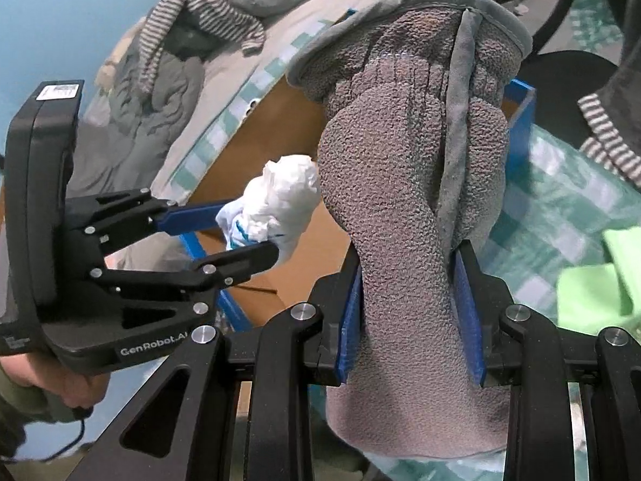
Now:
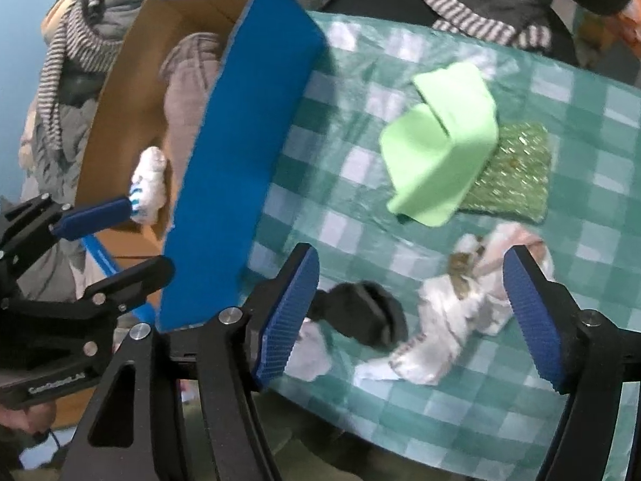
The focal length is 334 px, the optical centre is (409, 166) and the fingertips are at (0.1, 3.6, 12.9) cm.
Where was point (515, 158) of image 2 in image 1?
out of view
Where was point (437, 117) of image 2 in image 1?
[621, 281]
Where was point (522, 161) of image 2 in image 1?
out of view
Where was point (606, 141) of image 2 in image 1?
out of view
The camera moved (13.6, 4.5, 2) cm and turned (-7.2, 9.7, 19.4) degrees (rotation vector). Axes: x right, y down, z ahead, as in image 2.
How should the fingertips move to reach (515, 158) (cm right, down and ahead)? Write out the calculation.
In image 1: out of view, so can't triangulate
Estimated depth ≈ 24.8 cm
Right of the camera ≈ 8.1 cm
Down from the camera ≈ -0.6 cm
Offset = (right, down, depth) - fingertips = (8.1, -0.6, 24.8) - (0.1, 3.6, 12.9) = (8.0, -4.2, 11.9) cm
If I closed now, would that point be between the fingertips? no
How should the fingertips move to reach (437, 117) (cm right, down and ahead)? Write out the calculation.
In image 1: (621, 281)
Lens distortion: too large to triangulate
Estimated depth ≈ 25.3 cm
Right of the camera = (x - centre x) · depth / focal length = (437 - 409) · 25.3 / 334 = 2.1 cm
Down from the camera = (y - centre y) · depth / focal length = (117 - 166) · 25.3 / 334 = -3.7 cm
Offset = (right, down, depth) - fingertips = (2.1, -3.7, 25.3) - (0.1, 3.6, 12.9) = (2.0, -7.3, 12.4) cm
If I closed now, would that point be between the fingertips? no
